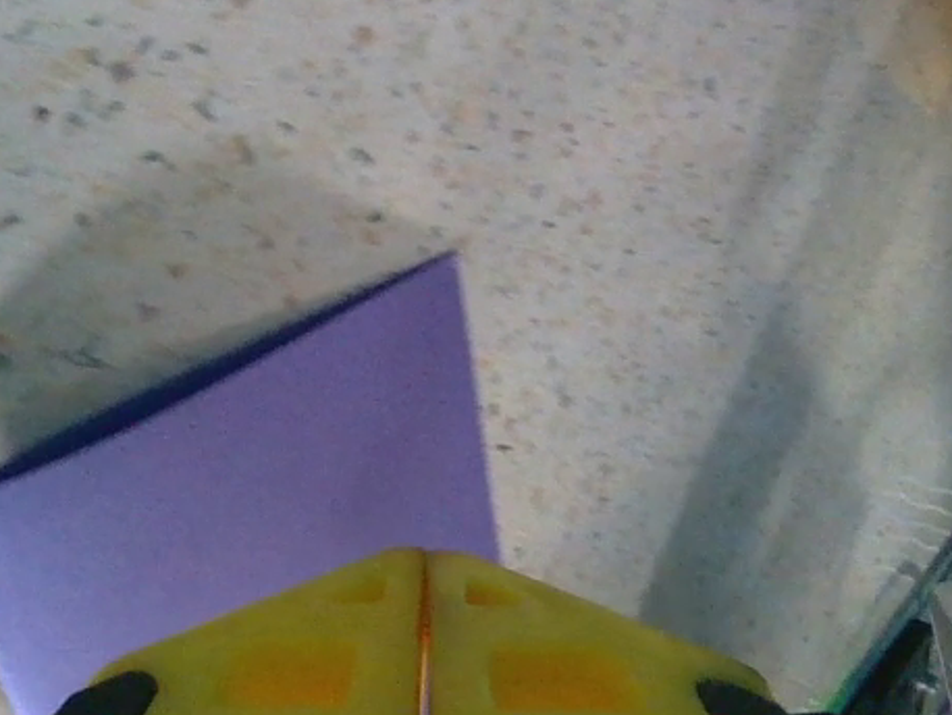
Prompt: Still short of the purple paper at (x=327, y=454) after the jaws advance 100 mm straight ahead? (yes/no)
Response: No

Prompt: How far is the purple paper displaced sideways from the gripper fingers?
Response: 17 mm to the left or so.

